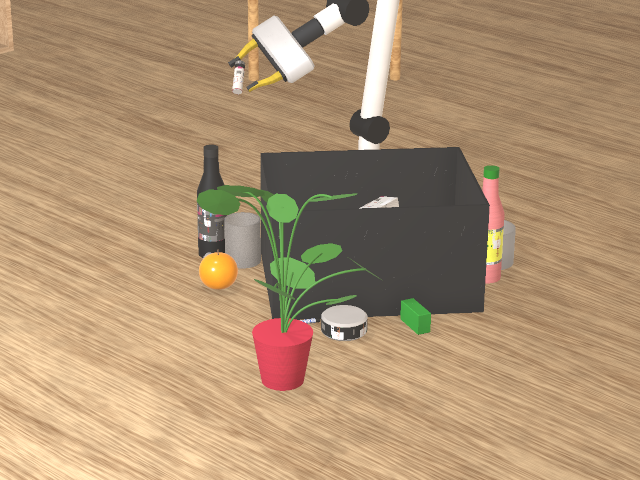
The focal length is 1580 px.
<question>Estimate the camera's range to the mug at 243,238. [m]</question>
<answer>Around 3.12 m.</answer>
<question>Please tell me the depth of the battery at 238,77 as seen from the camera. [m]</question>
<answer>Around 3.27 m.</answer>
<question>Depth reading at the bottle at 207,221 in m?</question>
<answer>Around 3.15 m.</answer>
